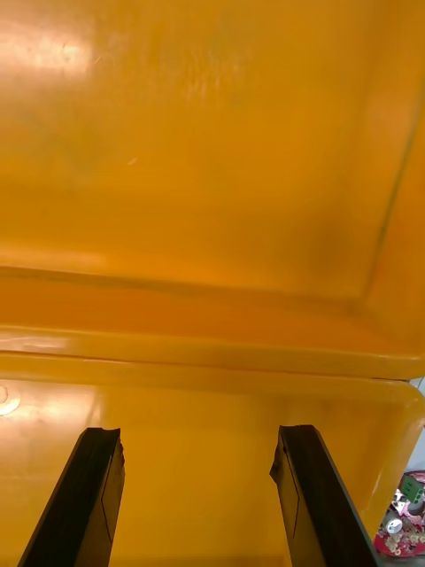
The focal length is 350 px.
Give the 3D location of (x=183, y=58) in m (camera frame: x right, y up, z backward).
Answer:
(-0.011, 0.120, -0.191)

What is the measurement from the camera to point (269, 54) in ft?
0.635

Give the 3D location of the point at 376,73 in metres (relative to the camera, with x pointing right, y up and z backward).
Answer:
(0.101, 0.118, -0.202)

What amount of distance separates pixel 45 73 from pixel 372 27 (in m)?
0.183

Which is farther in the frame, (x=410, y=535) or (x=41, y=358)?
(x=410, y=535)

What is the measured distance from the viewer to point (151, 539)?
30.5 cm

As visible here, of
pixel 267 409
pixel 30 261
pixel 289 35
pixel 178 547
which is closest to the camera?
pixel 289 35

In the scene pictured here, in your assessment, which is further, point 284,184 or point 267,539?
point 267,539

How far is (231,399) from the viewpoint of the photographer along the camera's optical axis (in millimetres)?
265

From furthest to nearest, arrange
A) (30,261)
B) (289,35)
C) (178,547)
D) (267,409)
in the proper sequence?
(178,547), (267,409), (30,261), (289,35)

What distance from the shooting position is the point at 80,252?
219mm

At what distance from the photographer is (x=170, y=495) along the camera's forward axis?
29.1 cm

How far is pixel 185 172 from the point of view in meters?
0.210

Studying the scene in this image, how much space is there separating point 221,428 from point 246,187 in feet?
0.605

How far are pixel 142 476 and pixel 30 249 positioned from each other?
0.655 ft

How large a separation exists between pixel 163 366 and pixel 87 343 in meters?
0.039

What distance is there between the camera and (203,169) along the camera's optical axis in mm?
211

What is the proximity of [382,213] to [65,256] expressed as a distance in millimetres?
209

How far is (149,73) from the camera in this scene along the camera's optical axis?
0.627ft

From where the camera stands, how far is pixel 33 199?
0.679 feet

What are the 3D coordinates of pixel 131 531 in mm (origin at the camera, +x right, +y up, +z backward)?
(-63, -223, -299)

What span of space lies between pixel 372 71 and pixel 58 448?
334 millimetres
